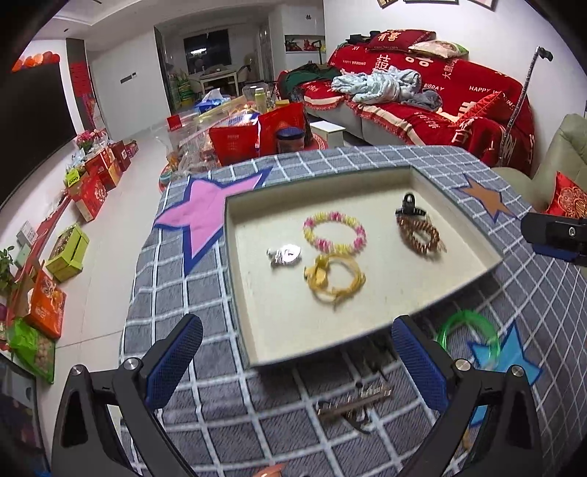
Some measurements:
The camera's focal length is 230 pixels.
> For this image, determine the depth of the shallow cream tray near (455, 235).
Around 0.254 m
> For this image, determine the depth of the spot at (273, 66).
Around 3.735 m
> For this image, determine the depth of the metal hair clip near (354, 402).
Around 0.140 m
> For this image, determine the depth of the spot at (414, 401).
Around 0.136 m
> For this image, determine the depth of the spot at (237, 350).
Around 0.180 m
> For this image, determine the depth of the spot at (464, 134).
Around 0.698 m
